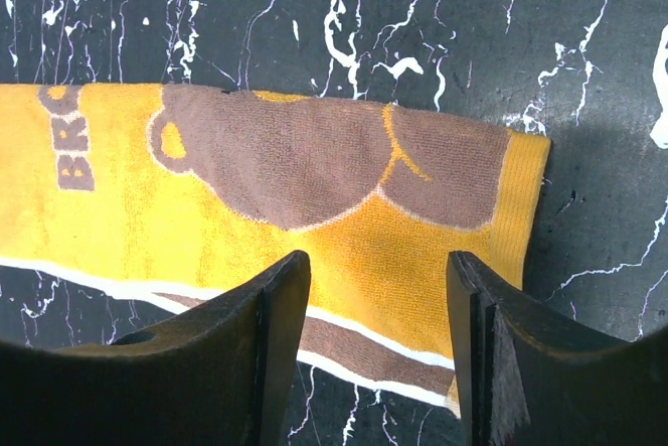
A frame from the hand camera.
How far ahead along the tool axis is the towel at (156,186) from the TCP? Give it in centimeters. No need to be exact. 9 centimeters
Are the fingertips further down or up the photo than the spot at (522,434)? up
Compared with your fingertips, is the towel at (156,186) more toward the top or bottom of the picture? top
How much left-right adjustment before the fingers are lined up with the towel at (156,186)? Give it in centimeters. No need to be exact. 13 centimeters to the left
